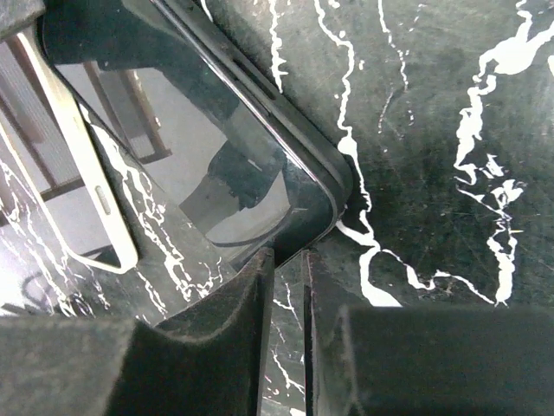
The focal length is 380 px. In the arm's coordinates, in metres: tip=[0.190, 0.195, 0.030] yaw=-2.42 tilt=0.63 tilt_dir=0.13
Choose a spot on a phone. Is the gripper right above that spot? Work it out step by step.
Phone: pixel (239, 159)
Going straight down, the gripper lands at: (291, 251)
Offset right in the image ≈ -0.023 m
Offset up in the image ≈ 0.035 m
Image right, in the arm's axes = (cos(yaw), sin(yaw)) = (cos(-2.42), sin(-2.42)) = (-0.751, -0.661)
Image up, in the arm's axes = (-sin(yaw), cos(yaw)) = (0.661, -0.751)
Move = offset right · image right + offset up · image up = -0.023 · (-0.751, -0.661) + 0.035 · (0.661, -0.751) = (0.040, -0.011) m
Target = tip + move = (0.190, 0.195) + (0.040, -0.011) = (0.230, 0.184) m
Length of the move = √(0.040² + (-0.011)²) = 0.041 m
Lined up (within 0.02 m)? 0.041 ≥ 0.02, so no
